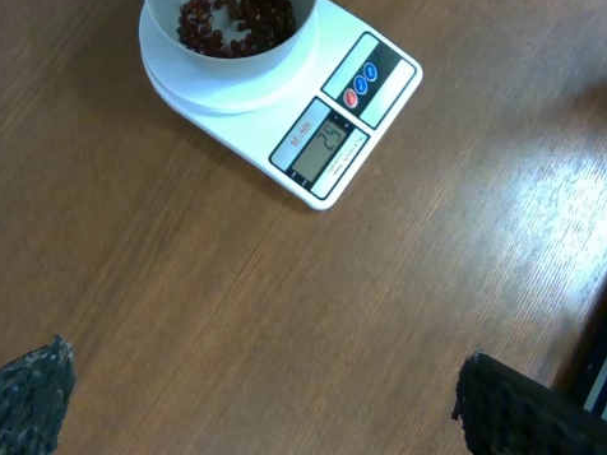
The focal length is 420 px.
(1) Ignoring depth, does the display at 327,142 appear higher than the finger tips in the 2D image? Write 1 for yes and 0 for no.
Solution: 1
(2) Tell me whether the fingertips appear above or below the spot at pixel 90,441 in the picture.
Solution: above
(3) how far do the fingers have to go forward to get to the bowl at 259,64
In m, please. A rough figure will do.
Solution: 0.24
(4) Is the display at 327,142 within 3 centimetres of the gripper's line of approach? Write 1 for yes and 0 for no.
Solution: 0
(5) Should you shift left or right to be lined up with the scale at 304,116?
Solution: right
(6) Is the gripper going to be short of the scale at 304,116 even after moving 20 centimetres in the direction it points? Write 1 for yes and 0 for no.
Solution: 1
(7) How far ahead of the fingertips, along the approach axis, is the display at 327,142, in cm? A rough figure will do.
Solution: 26
